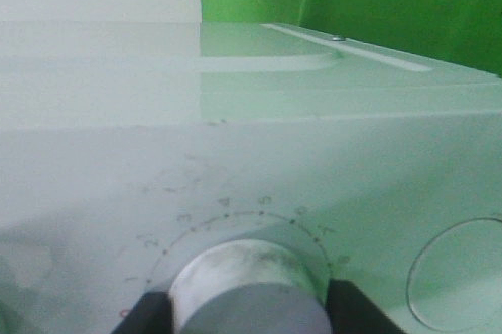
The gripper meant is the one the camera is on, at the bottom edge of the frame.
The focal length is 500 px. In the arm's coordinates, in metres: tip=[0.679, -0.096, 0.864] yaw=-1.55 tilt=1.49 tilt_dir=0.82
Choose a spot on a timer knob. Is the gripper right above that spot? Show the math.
Timer knob: at (249, 319)
Spot straight below the gripper: (236, 326)
Error right in the picture ≈ 0.015 m
Error up in the picture ≈ 0.000 m
Picture right, in the arm's axes = (cos(yaw), sin(yaw)) = (cos(-1.55), sin(-1.55)) = (0.021, -1.000)
Picture up, in the arm's axes = (-sin(yaw), cos(yaw)) = (1.000, 0.021)
Move = error right × picture right + error up × picture up = 0.015 × (0.021, -1.000) + 0.000 × (1.000, 0.021) = (0.000, -0.015) m
Goal = tip + move = (0.679, -0.096) + (0.000, -0.015) = (0.679, -0.111) m
Length of the move = √(0.000² + (-0.015)²) = 0.015 m
Lined up (within 0.02 m)? 0.015 < 0.02, so yes
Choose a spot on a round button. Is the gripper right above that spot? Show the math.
Round button: at (467, 275)
Spot straight below the gripper: (236, 326)
Error right in the picture ≈ 0.001 m
Error up in the picture ≈ 0.014 m
Picture right, in the arm's axes = (cos(yaw), sin(yaw)) = (cos(-1.55), sin(-1.55)) = (0.021, -1.000)
Picture up, in the arm's axes = (-sin(yaw), cos(yaw)) = (1.000, 0.021)
Move = error right × picture right + error up × picture up = 0.001 × (0.021, -1.000) + 0.014 × (1.000, 0.021) = (0.014, -0.001) m
Goal = tip + move = (0.679, -0.096) + (0.014, -0.001) = (0.693, -0.097) m
Length of the move = √(0.014² + (-0.001)²) = 0.014 m
Lined up (within 0.02 m)? 0.014 < 0.02, so yes
